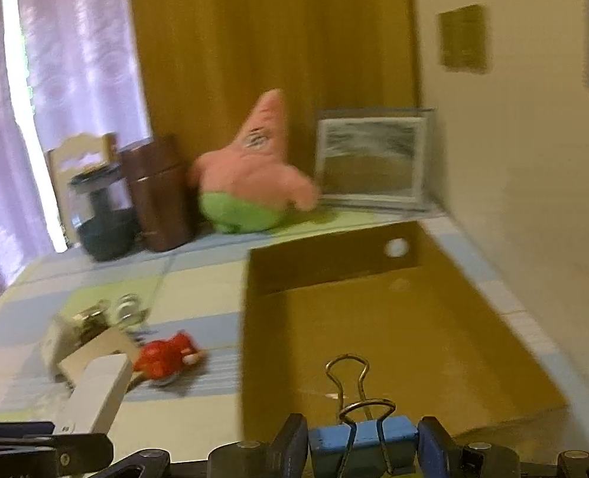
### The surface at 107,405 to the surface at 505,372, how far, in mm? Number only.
301

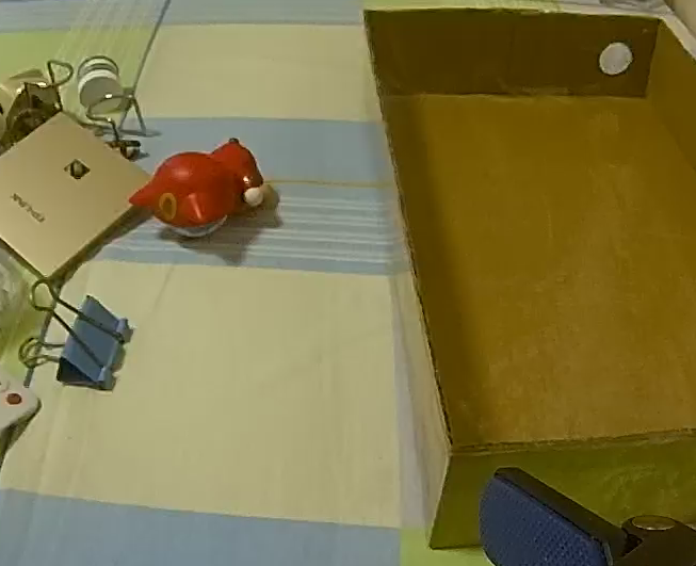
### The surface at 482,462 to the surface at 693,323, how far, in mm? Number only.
189

